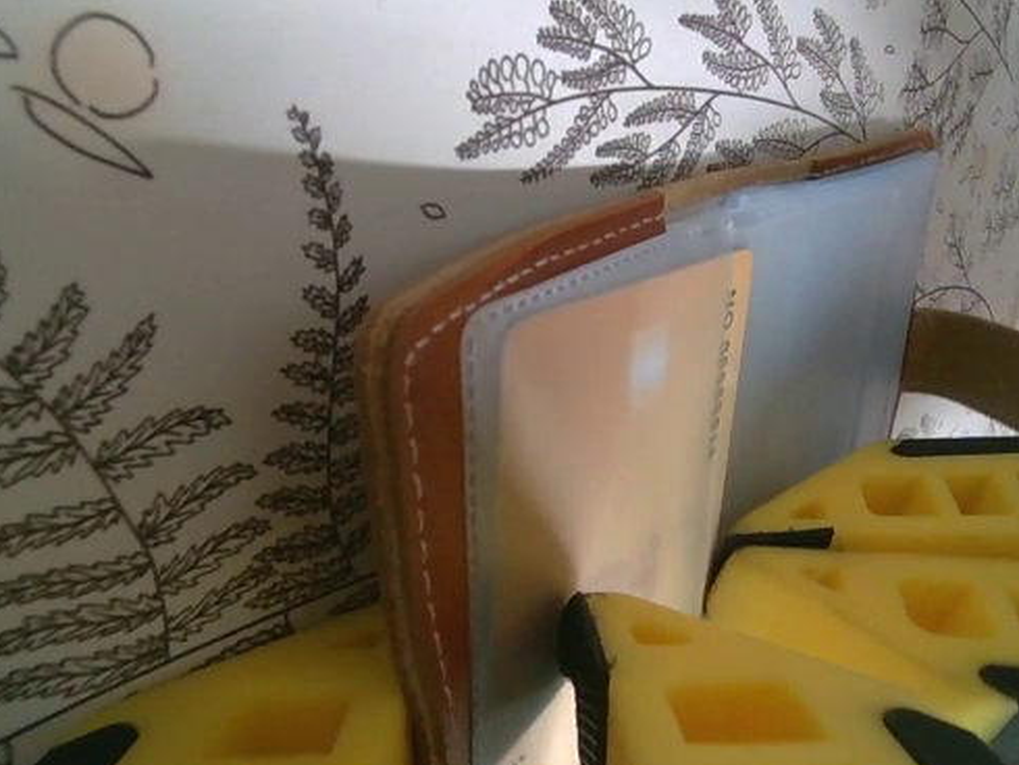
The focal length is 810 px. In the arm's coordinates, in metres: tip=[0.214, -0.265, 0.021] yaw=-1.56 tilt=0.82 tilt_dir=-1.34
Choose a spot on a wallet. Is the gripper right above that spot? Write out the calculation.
Wallet: pixel (599, 387)
Going straight down, the gripper lands at: (509, 628)
Offset right in the image ≈ 0.010 m
Offset up in the image ≈ 0.028 m
Image right, in the arm's axes = (cos(yaw), sin(yaw)) = (cos(-1.56), sin(-1.56)) = (0.011, -1.000)
Image up, in the arm's axes = (-sin(yaw), cos(yaw)) = (1.000, 0.011)
Move = offset right × image right + offset up × image up = 0.010 × (0.011, -1.000) + 0.028 × (1.000, 0.011) = (0.028, -0.010) m
Target = tip + move = (0.214, -0.265) + (0.028, -0.010) = (0.242, -0.275) m
Distance to move = √(0.028² + (-0.010)²) = 0.030 m
Lined up (within 0.02 m)? 0.030 ≥ 0.02, so no
